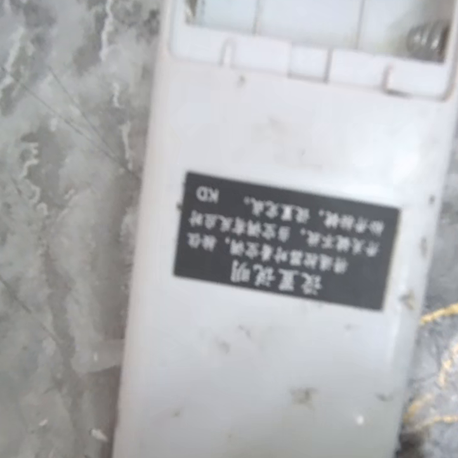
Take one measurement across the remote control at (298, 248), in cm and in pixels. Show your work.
True size: about 5.3 cm
Endpoints: (137, 229), (430, 265)
Size in the image = sqrt((430 - 137)^2 + (265 - 229)^2) = 295 px
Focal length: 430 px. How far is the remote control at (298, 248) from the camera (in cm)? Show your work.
Distance = focal length * true size / size in the image = 430 * 5.3 / 295 = 7.7 cm
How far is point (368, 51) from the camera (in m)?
0.084
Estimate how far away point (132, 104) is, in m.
0.090
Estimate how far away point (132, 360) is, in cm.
7.9
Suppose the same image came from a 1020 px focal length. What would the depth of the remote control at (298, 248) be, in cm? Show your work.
Distance = focal length * true size / size in the image = 1020 * 5.3 / 295 = 18.3 cm
